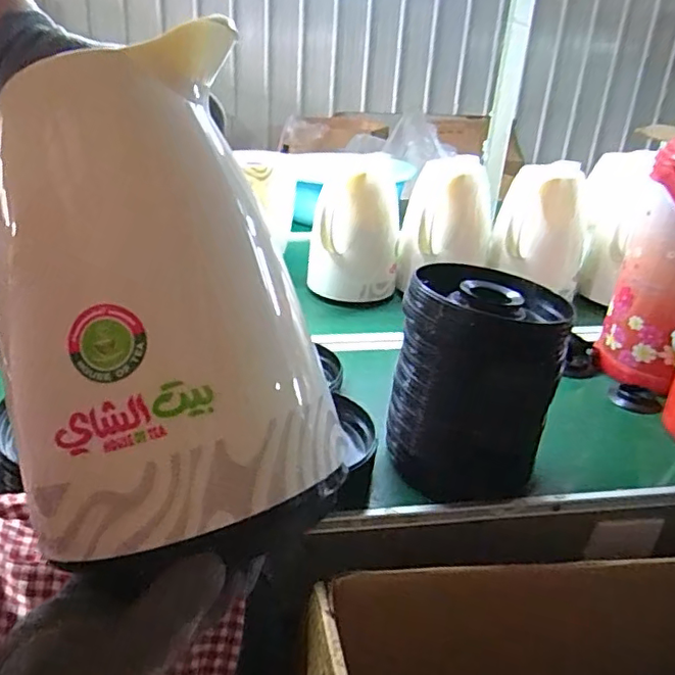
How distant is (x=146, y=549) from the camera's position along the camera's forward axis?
8.91 inches

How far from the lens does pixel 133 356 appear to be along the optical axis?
0.227m

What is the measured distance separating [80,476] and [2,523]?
0.228 meters

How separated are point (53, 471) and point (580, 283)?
1109mm

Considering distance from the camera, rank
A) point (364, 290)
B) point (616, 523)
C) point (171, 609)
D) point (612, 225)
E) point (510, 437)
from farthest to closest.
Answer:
point (612, 225), point (364, 290), point (616, 523), point (510, 437), point (171, 609)

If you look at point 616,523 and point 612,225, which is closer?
point 616,523

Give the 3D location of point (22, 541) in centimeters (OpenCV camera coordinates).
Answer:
(-22.1, 14.3, 39.1)

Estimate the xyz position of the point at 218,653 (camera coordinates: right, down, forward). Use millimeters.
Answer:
(-86, 223, 410)

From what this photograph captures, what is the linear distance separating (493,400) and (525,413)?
0.030 m

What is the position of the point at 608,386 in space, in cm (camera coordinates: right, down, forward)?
(37.4, 6.8, 85.6)

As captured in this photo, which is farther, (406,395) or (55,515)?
(406,395)

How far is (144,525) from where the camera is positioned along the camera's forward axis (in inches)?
8.92

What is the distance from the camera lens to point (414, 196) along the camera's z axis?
3.653ft

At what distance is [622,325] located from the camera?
2.791 feet

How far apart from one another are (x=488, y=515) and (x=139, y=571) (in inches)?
18.00

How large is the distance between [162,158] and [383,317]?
737 millimetres

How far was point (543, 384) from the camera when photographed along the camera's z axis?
55.5 cm

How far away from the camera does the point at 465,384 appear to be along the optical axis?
1.914 ft

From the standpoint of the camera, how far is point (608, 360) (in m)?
0.883

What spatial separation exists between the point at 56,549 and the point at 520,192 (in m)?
0.939

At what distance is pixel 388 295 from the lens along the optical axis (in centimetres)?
107.4

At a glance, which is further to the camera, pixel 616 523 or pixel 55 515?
pixel 616 523

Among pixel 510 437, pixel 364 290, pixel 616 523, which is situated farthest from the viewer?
pixel 364 290
